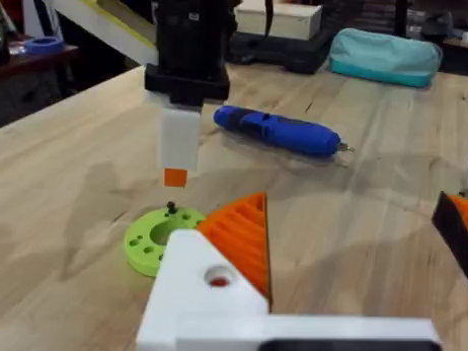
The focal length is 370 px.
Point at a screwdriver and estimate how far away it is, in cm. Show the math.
Pixel: (279, 129)
Opposite edges: (213, 118), (348, 147)
Size in pixels = √((348 − 213)² + (147 − 118)²) = 138 px
Actual size ≈ 21.6 cm
Distance = focal length × actual size ÷ size in pixels = 370 × 21.6 ÷ 138 = 57.9 cm
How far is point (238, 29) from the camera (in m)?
0.879
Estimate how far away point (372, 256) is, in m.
0.387
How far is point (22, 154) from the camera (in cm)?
52.8
